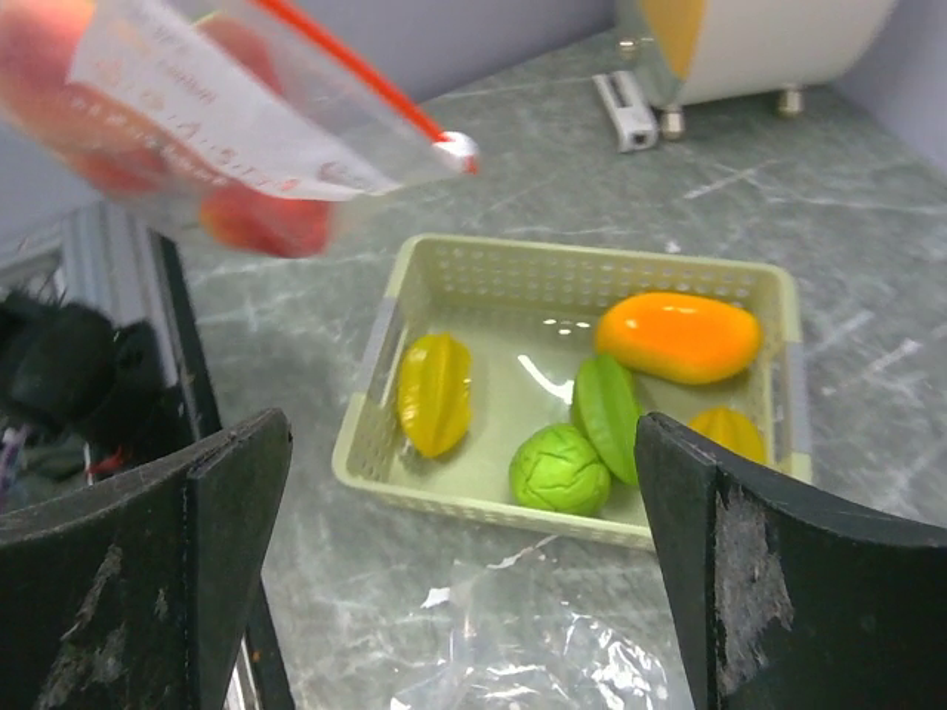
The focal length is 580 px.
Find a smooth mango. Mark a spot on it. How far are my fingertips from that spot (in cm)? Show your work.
Where the fingertips would meet: at (472, 416), depth ≈ 14.9 cm
Smooth mango: at (685, 339), depth ≈ 43.3 cm
Forward = object depth - fingertip depth = 43.3 - 14.9 = 28.4 cm
Right of the fingertips ≈ 15.3 cm
Down from the fingertips ≈ -2.5 cm
Total distance = √(forward² + right² + down²) = √(28.4² + 15.3² + (-2.5)²) = 32.4 cm
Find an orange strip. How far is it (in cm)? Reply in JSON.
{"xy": [432, 129], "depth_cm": 24.2}
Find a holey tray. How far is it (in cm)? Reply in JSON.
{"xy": [524, 303], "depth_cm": 51.1}
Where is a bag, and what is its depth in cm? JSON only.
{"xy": [234, 124], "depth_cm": 24.4}
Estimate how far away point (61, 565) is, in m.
0.070
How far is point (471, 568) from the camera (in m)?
0.417
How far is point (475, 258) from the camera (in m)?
0.472
